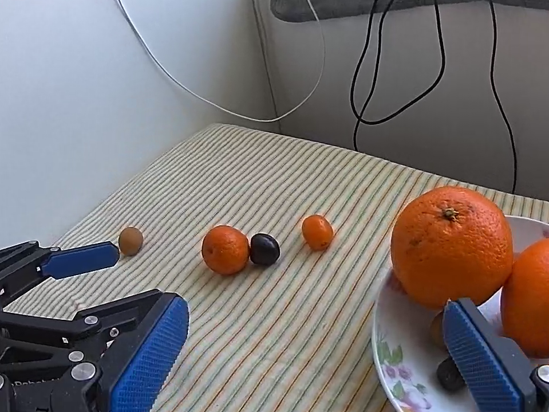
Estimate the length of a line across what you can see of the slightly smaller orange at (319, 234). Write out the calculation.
Actual size: about 2.9 cm
Edge pixels: (307, 217), (328, 247)
Size in the image = sqrt((328 - 307)^2 + (247 - 217)^2) = 37 px
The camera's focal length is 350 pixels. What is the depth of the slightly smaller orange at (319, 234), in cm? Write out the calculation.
Distance = focal length * actual size / size in the image = 350 * 2.9 / 37 = 27.4 cm
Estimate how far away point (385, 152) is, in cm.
52.9
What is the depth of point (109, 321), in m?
0.145
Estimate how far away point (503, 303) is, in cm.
17.6
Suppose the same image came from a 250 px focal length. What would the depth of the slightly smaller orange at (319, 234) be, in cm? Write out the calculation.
Distance = focal length * actual size / size in the image = 250 * 2.9 / 37 = 19.6 cm
